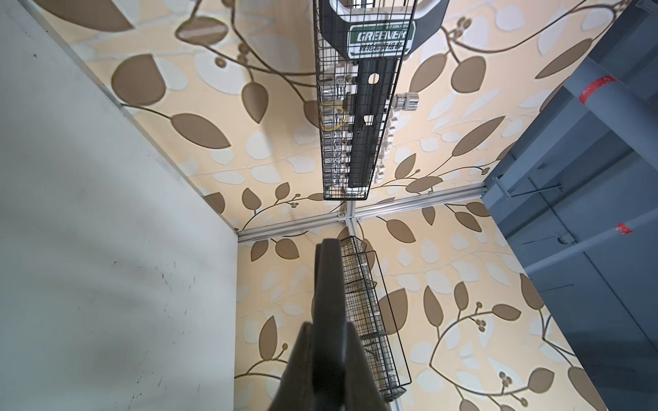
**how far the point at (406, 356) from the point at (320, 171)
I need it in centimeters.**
55.2

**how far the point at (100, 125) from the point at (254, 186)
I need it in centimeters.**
34.9

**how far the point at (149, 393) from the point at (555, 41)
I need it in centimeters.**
94.0

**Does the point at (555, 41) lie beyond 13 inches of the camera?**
yes

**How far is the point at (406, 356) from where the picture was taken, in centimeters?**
65.3

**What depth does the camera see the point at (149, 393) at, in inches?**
13.3

